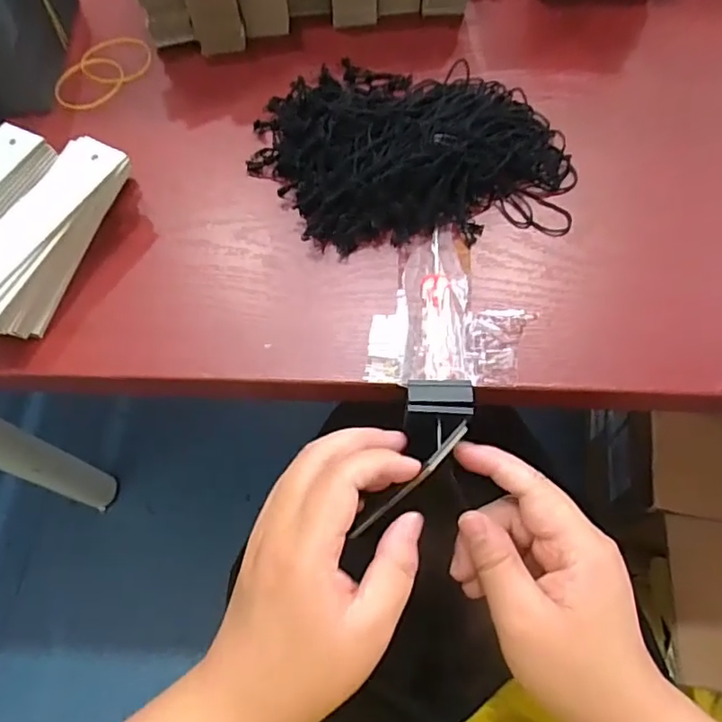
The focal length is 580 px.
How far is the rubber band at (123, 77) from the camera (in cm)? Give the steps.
Edges: (79, 60), (151, 60)
Actual span ≈ 5.3 cm
Span in the image = 151 - 79 = 72 px
Distance from the camera = focal length * actual span / span in the image = 580 * 5.3 / 72 = 42.7 cm
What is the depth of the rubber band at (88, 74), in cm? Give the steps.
Edges: (56, 83), (124, 83)
Actual span ≈ 4.8 cm
Span in the image = 124 - 56 = 68 px
Distance from the camera = focal length * actual span / span in the image = 580 * 4.8 / 68 = 40.9 cm
